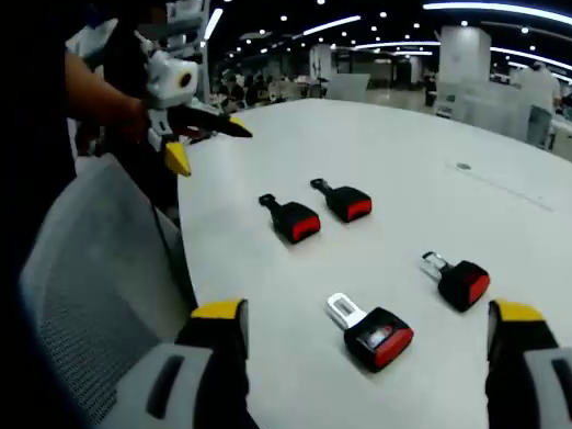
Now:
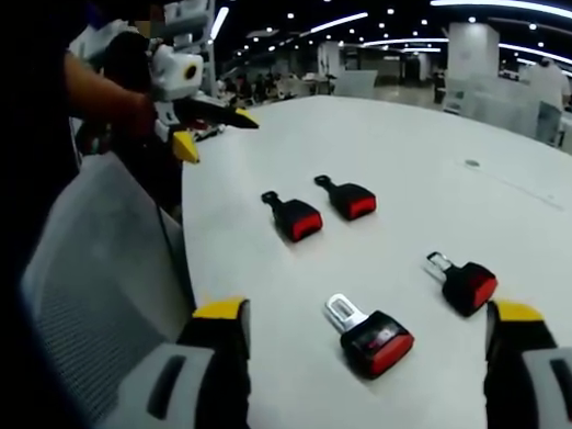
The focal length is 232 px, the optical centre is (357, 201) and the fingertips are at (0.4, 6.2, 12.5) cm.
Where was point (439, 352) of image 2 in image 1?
[438, 346]
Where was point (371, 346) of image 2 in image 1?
[373, 341]
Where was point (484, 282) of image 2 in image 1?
[478, 279]
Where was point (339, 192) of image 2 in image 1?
[335, 195]
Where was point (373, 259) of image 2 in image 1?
[370, 259]
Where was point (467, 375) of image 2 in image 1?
[465, 369]
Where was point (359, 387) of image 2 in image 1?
[363, 381]
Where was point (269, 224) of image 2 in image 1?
[267, 226]
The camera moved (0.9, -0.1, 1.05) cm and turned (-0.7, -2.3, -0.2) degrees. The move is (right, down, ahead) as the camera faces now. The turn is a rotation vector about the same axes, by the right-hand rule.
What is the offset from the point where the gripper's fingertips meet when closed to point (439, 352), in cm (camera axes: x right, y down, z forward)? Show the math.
Same point in image 1: (438, 346)
Lens distortion: too large to triangulate
Depth: about 17.0 cm
Right of the camera: about 7.5 cm
Down from the camera: about 13.9 cm
From the fingertips = (right, down, depth) - fingertips = (7.5, 13.9, 17.0) - (0.4, 6.2, 12.5) = (7.1, 7.7, 4.5) cm
Between the fingers? no
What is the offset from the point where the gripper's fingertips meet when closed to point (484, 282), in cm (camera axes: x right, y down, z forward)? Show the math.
Same point in image 1: (478, 279)
Lens distortion: too large to triangulate
Depth: about 19.6 cm
Right of the camera: about 12.7 cm
Down from the camera: about 8.1 cm
From the fingertips = (right, down, depth) - fingertips = (12.7, 8.1, 19.6) - (0.4, 6.2, 12.5) = (12.3, 1.9, 7.1) cm
Between the fingers? no
